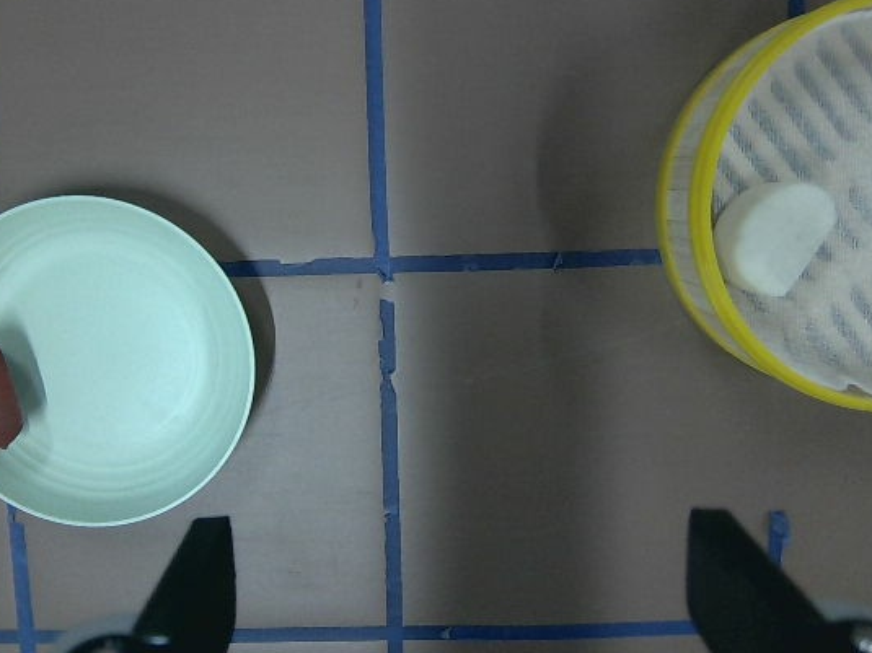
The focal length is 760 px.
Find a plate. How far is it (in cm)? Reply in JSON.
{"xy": [116, 319], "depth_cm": 46.6}
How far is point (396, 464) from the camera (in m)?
0.478
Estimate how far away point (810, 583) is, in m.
0.481
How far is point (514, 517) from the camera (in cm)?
48.0
